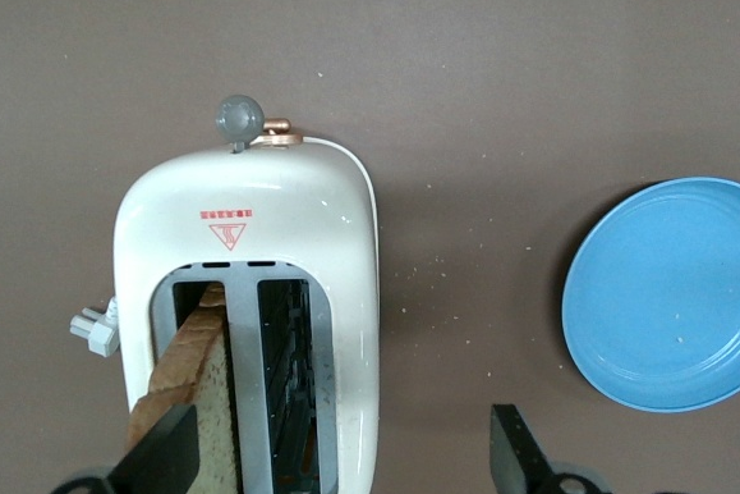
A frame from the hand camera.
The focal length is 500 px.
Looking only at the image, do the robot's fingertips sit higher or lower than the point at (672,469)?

higher

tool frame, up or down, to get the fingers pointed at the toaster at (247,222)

up

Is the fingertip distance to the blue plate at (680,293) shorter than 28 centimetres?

no

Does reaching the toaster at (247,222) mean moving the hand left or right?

left

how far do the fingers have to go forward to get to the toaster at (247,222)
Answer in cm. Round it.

approximately 7 centimetres

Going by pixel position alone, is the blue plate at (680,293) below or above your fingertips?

above

